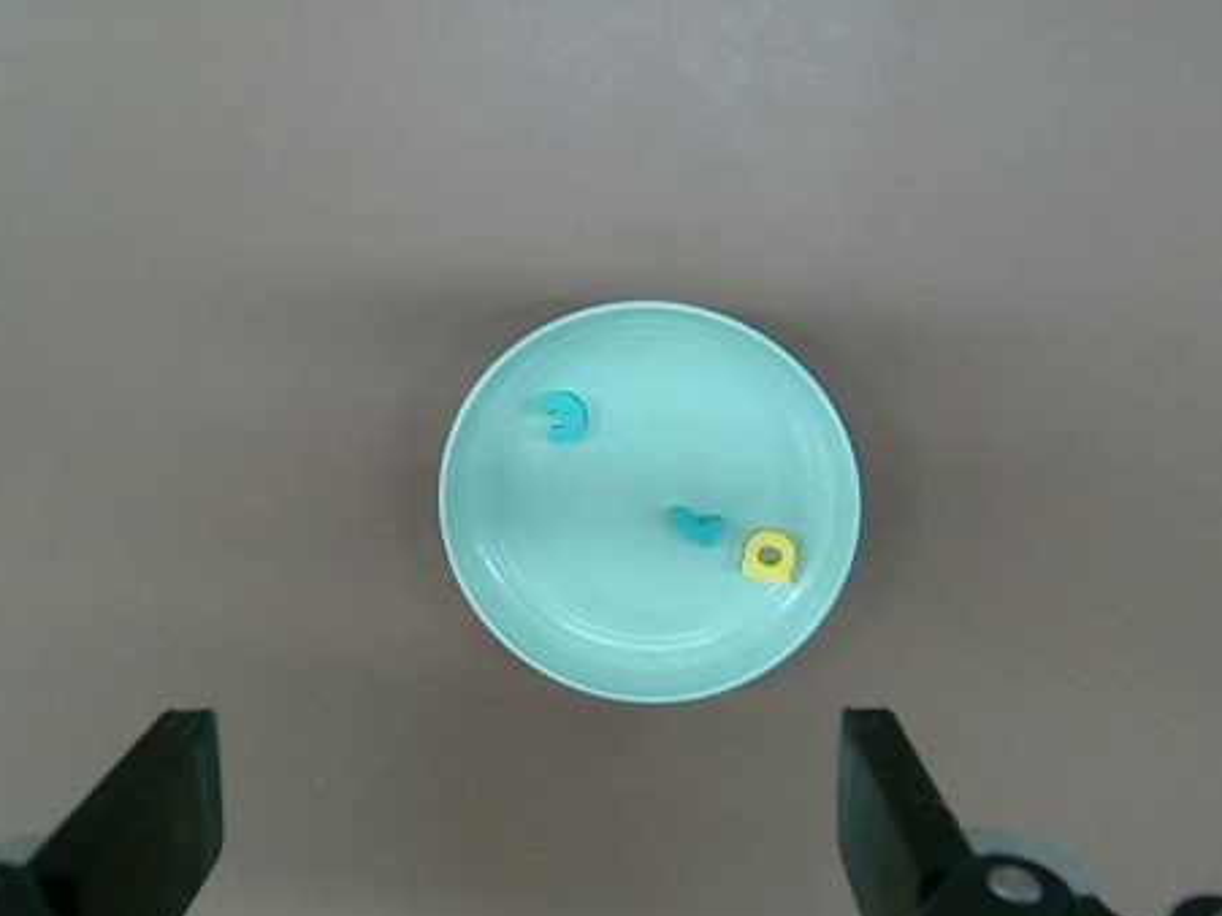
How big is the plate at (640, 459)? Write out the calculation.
True size ≈ 19.6 cm
Opposite edges: (440, 501), (857, 501)
Apparent size = 857 − 440 = 417 px
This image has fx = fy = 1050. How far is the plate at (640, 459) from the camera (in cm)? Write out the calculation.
Distance from the camera = focal length × true size / apparent size = 1050 × 19.6 / 417 = 49.4 cm
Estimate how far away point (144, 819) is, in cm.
12.5
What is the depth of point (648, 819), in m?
0.550
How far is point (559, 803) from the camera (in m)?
0.552
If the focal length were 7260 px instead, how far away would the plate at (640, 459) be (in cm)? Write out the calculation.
Distance from the camera = focal length × true size / apparent size = 7260 × 19.6 / 417 = 341.2 cm
